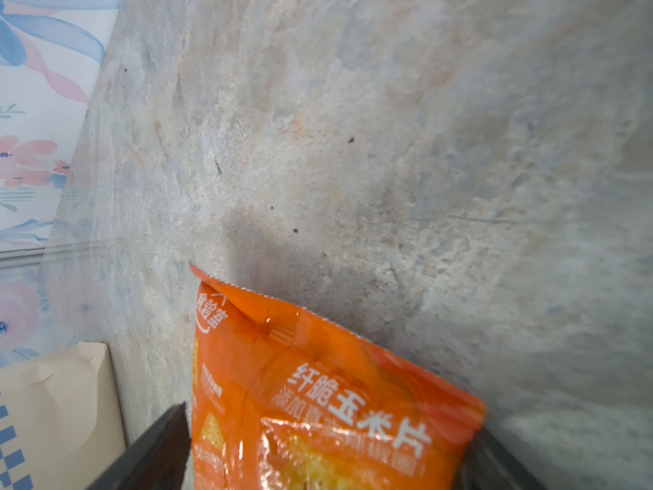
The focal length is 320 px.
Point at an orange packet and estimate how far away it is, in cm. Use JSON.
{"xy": [333, 434], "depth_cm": 8.1}
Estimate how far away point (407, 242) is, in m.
0.101
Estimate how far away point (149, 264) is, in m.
0.258
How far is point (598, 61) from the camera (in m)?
0.066
